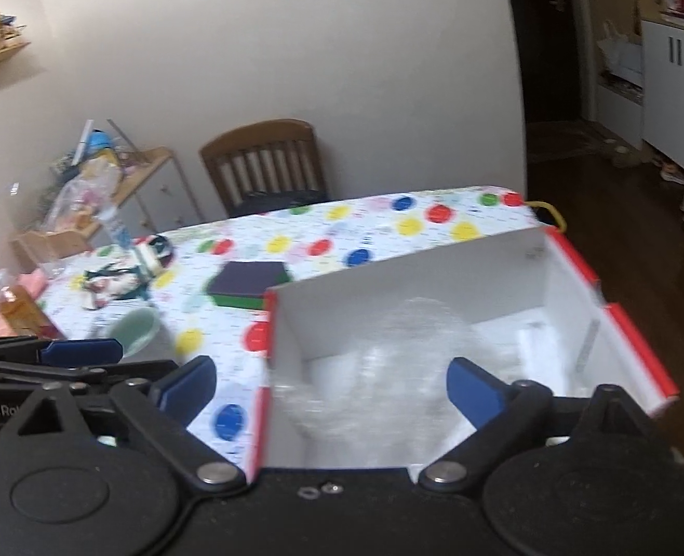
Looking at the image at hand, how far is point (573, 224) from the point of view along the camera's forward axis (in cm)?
156.8

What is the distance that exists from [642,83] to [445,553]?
8.869 ft

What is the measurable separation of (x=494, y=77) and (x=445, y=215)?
2.676 ft

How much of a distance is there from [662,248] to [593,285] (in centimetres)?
161.9

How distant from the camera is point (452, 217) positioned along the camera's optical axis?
54.8 cm

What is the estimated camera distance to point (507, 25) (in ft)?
3.07

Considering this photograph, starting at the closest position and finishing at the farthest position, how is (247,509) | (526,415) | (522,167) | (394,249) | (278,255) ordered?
(247,509) → (526,415) → (394,249) → (278,255) → (522,167)

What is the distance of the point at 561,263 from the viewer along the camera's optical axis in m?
0.30

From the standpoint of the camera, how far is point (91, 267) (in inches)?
28.81

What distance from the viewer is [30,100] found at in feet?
2.94

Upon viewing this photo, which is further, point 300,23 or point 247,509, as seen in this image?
point 300,23

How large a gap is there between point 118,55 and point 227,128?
1.687 ft

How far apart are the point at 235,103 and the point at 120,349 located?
3.763 ft

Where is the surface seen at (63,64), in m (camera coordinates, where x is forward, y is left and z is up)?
(1.021, 1.064, 0.814)

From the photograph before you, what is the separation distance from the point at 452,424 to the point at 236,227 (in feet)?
1.71

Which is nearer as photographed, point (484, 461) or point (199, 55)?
point (484, 461)

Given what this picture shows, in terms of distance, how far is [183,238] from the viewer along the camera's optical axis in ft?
2.31

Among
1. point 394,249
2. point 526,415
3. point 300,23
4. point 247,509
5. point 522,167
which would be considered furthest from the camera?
point 522,167

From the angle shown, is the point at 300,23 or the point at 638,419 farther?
the point at 300,23

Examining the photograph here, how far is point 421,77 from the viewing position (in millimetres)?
1082

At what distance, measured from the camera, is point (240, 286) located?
494 millimetres

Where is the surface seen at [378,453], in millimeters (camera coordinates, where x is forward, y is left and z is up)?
(297, -30, -145)

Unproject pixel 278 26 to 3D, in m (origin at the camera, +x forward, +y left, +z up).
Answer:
(0.999, 0.193, 0.771)
